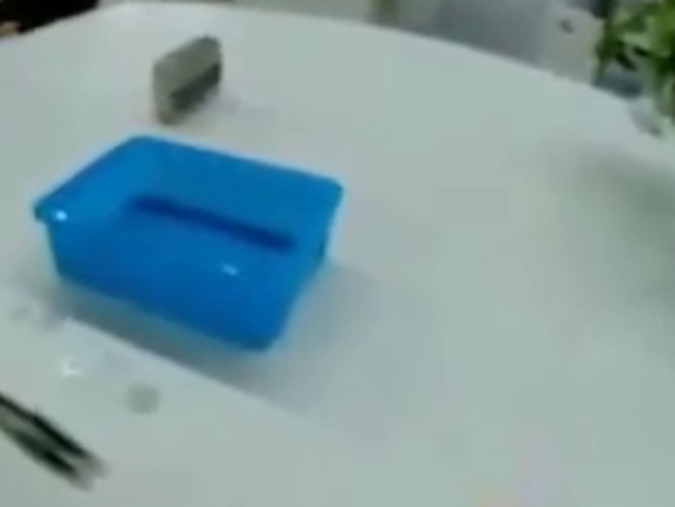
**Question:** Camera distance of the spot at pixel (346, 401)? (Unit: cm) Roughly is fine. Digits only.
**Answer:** 28

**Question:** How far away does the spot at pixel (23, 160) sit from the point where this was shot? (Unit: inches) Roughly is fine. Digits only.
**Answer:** 17

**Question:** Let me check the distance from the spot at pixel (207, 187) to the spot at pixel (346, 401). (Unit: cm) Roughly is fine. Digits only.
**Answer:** 19

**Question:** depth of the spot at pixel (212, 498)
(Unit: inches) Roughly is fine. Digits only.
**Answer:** 9

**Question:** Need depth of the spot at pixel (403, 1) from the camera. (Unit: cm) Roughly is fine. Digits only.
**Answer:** 148

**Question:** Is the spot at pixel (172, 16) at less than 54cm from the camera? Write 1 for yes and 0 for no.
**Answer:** 0

